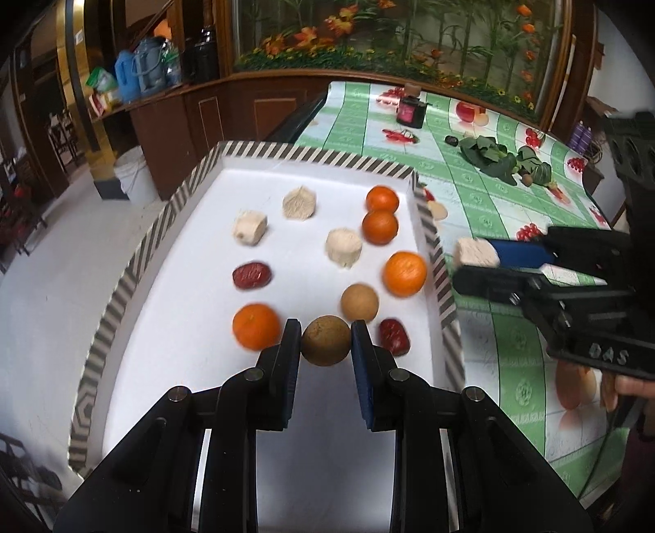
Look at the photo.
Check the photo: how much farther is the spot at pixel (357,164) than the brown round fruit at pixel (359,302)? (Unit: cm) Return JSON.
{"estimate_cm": 9.4}
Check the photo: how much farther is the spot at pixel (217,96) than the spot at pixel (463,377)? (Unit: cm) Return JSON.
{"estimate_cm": 88.4}
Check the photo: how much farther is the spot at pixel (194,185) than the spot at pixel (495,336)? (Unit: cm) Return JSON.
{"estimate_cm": 3.9}
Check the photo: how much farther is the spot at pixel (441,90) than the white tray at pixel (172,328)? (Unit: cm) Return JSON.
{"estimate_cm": 75.8}
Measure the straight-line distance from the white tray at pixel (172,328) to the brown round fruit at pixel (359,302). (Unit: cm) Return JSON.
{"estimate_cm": 13.0}
